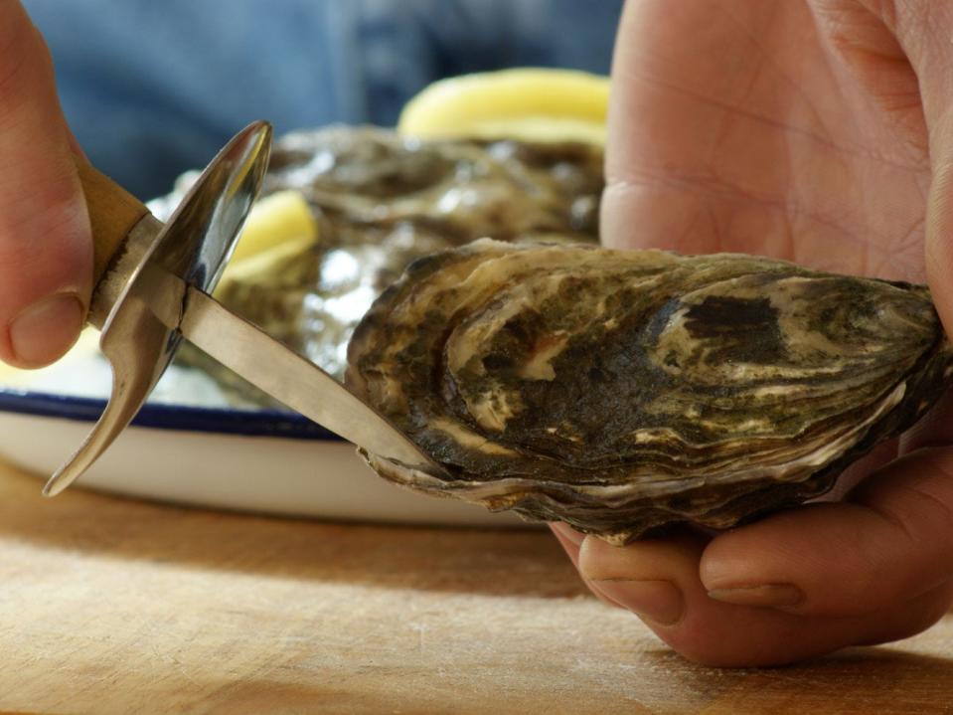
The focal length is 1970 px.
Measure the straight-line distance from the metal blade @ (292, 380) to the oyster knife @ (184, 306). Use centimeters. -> About 2.1 centimetres
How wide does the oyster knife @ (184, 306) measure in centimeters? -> About 6.7 centimetres
